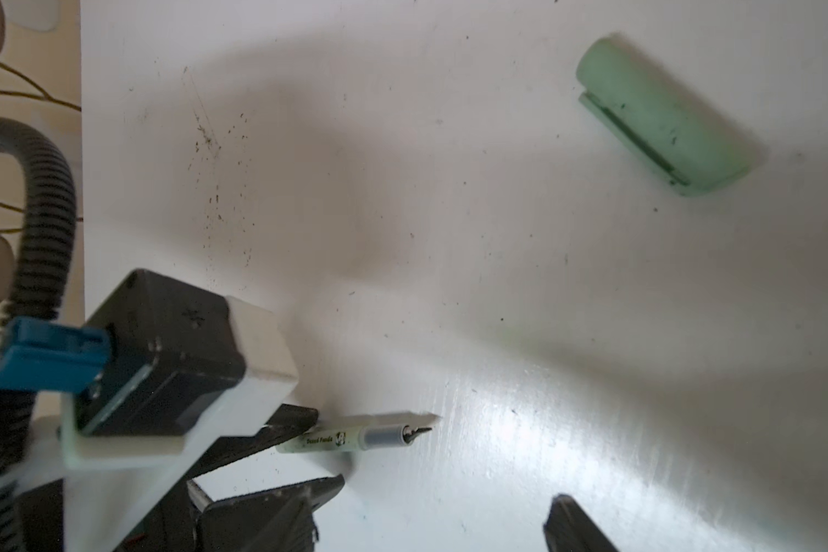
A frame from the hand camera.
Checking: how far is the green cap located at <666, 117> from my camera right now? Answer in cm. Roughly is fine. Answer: Depth: 11 cm.
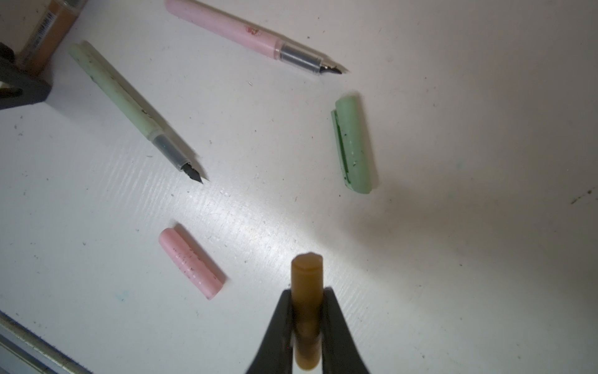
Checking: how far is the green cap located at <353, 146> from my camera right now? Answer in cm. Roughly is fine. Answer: Depth: 13 cm.
